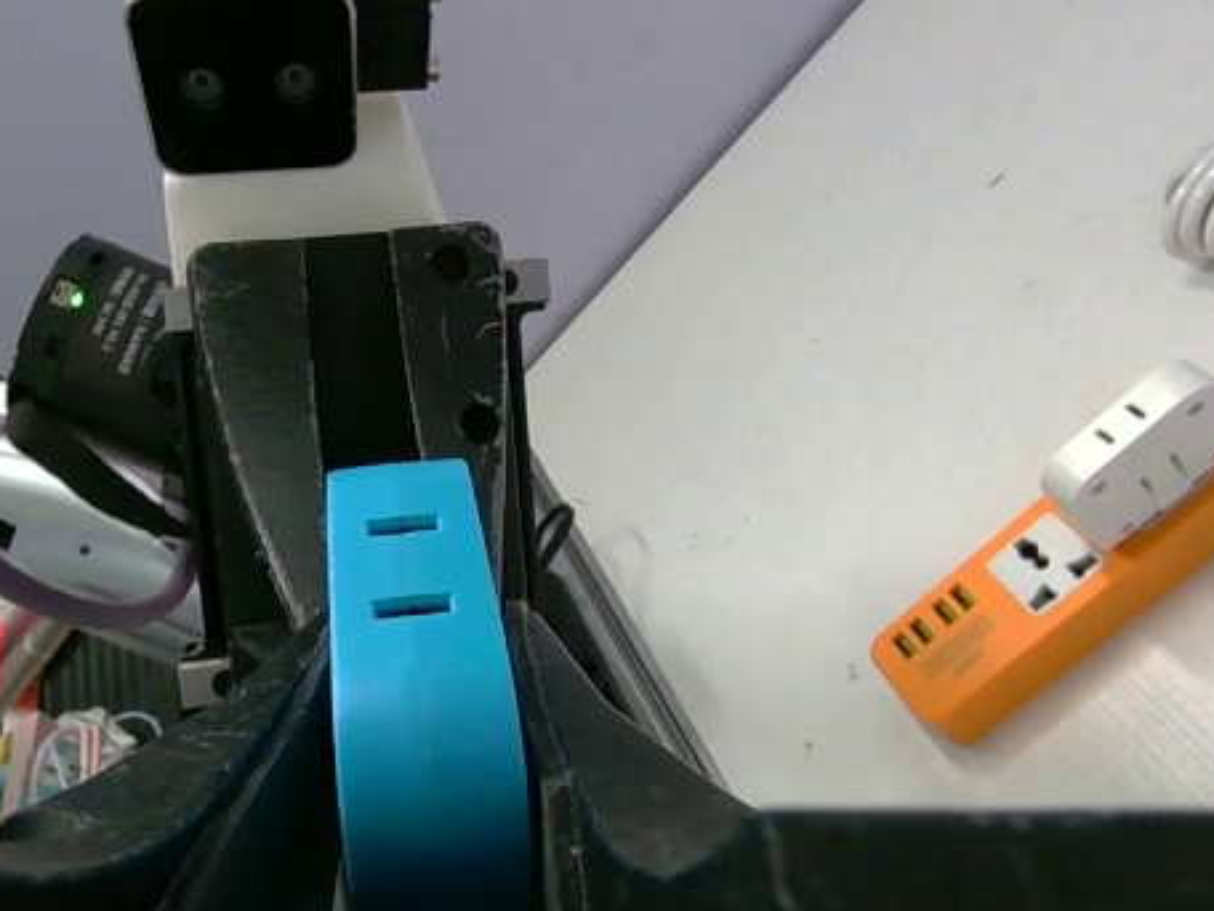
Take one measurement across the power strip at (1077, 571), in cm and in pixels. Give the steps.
Real size ≈ 5.7 cm
Edge pixels: (1028, 508), (1119, 625)
Size in pixels = √((1119 − 1028)² + (625 − 508)²) = 148 px
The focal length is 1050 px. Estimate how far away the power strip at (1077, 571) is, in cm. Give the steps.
Depth = focal length × real size ÷ size in pixels = 1050 × 5.7 ÷ 148 = 40.4 cm
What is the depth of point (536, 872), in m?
0.096
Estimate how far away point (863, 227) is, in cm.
62.1
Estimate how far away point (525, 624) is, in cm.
13.6
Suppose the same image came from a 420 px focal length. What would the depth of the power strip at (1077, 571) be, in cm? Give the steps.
Depth = focal length × real size ÷ size in pixels = 420 × 5.7 ÷ 148 = 16.2 cm
